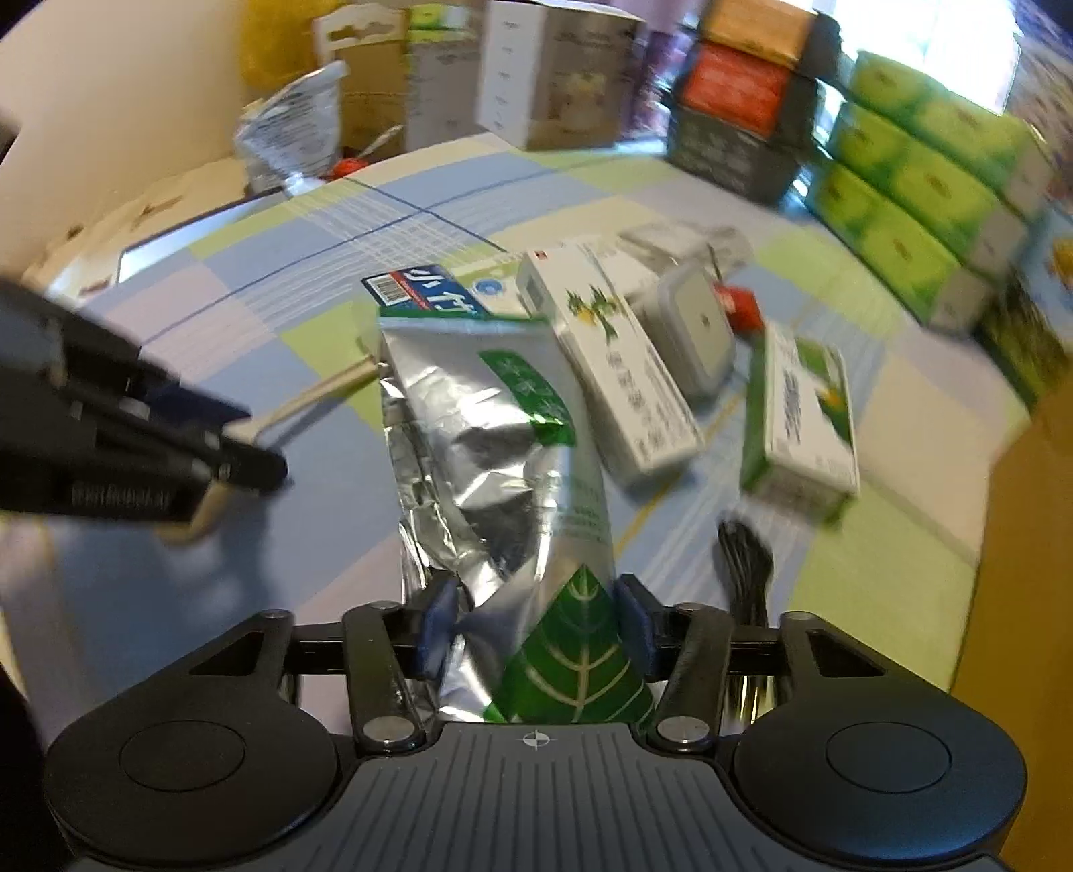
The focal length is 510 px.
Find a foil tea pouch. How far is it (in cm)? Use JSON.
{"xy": [486, 422], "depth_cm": 14.5}
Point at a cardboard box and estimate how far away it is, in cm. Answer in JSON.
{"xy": [556, 62], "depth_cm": 40.1}
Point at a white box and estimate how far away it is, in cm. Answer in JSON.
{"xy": [646, 431], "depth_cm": 20.5}
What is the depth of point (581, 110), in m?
0.463
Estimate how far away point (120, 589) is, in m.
0.155
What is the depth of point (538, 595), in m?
0.121
